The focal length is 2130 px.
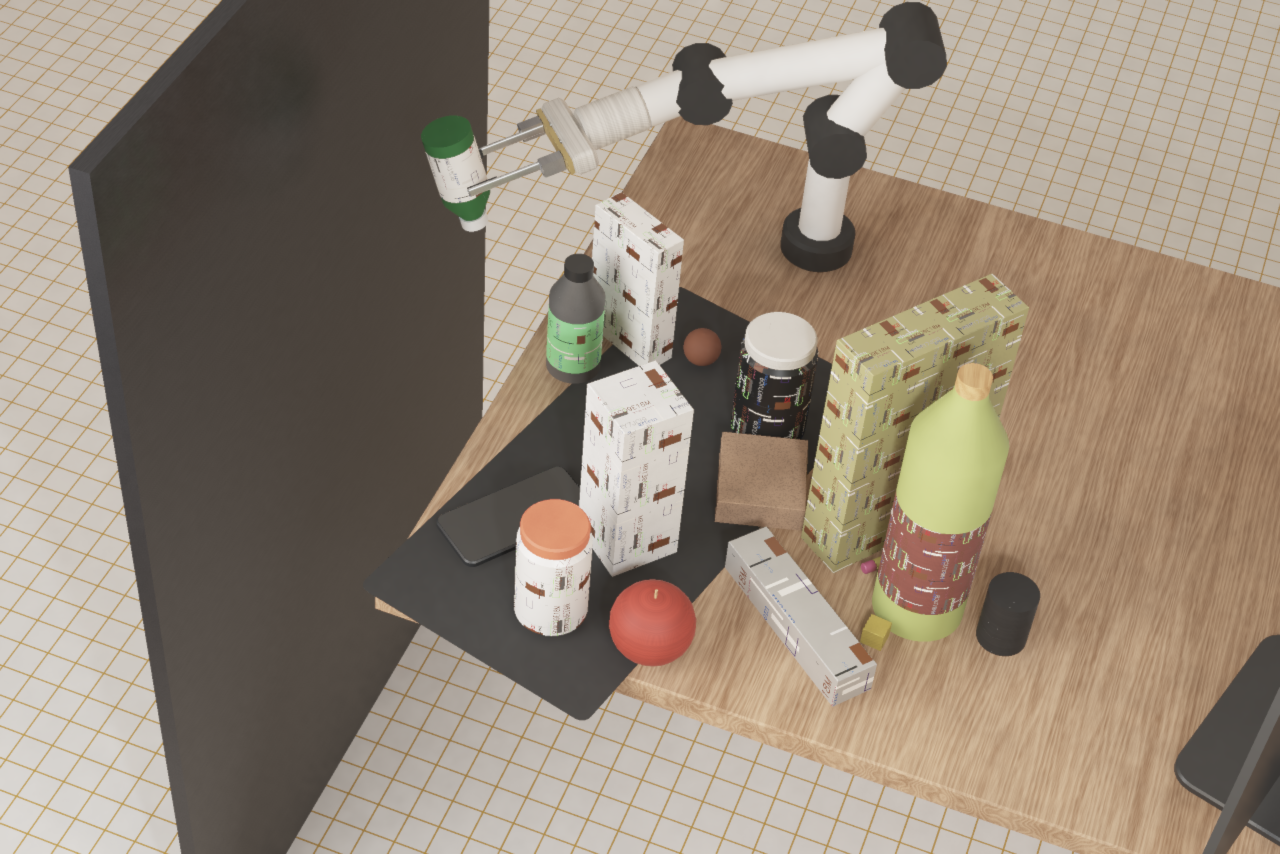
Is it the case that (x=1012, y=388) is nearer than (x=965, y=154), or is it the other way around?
(x=1012, y=388)

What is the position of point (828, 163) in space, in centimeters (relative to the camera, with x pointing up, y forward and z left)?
(27.9, 226.0, -20.0)

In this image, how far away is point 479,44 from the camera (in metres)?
2.565

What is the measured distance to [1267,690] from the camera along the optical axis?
1989mm

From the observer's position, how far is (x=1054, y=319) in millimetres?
2340

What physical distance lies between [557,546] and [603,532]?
129 millimetres

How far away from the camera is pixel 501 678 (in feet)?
9.959

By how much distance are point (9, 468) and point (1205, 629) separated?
192.8 centimetres

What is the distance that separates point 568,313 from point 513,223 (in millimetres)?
1590

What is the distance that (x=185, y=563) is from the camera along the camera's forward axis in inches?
86.25

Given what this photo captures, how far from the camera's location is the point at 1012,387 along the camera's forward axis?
89.03 inches

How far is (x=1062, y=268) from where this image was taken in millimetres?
2399

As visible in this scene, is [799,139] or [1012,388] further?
[799,139]

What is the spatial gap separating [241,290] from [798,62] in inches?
24.62

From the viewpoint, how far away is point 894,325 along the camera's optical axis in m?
1.918

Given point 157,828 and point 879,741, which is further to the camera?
point 157,828

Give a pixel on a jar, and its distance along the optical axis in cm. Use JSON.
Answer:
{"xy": [553, 567], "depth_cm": 191.2}

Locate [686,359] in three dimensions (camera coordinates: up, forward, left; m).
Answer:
(0.071, 2.258, -0.049)
